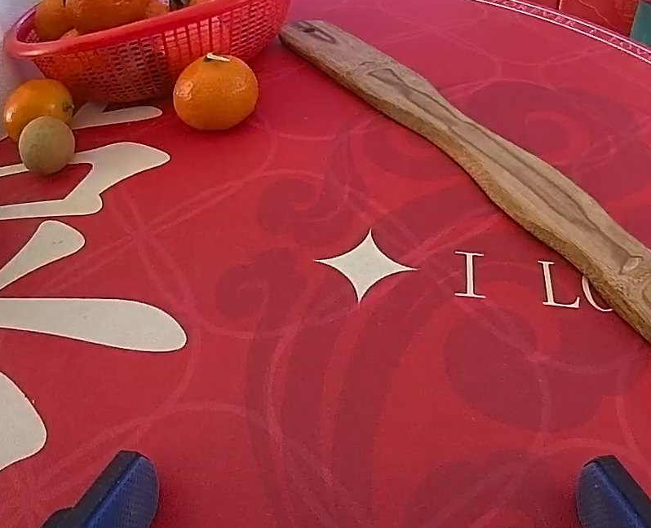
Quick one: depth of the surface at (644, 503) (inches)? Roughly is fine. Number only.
3

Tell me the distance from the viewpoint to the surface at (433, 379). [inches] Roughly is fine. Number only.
5

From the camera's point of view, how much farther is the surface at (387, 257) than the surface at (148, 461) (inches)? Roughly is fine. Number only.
2

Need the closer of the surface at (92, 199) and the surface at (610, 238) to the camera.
surface at (610, 238)

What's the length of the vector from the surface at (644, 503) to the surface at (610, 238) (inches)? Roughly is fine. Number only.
4

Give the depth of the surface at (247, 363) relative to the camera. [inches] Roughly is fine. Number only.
6

